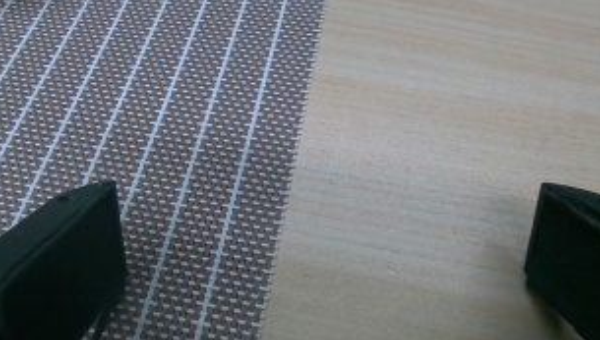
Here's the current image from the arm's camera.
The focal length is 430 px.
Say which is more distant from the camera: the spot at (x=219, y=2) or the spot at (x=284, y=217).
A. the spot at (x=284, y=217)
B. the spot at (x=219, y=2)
B

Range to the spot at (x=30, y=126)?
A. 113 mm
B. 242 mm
A

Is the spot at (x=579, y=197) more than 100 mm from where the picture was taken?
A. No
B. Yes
A

